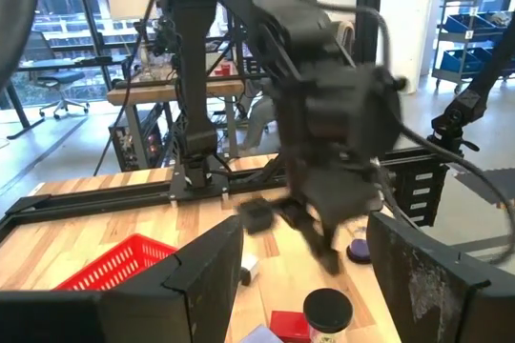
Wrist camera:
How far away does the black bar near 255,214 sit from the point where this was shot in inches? Its depth is about 12.8in.
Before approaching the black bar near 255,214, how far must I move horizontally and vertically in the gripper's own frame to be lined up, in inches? Move the gripper 1.5in left and 3.8in down.
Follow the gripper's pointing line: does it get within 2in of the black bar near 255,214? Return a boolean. False
